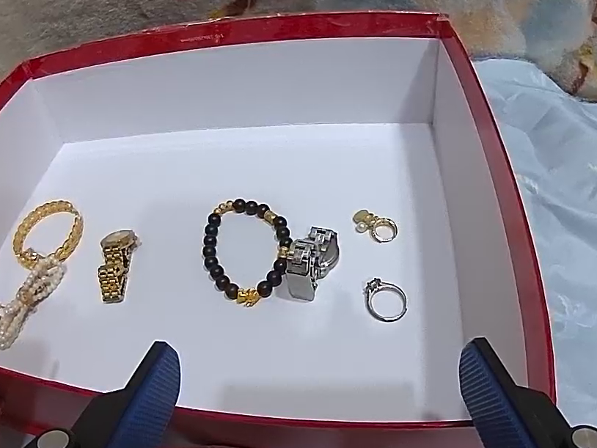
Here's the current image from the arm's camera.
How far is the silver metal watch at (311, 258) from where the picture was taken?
around 24.0 cm
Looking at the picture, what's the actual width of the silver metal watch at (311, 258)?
around 2.5 cm
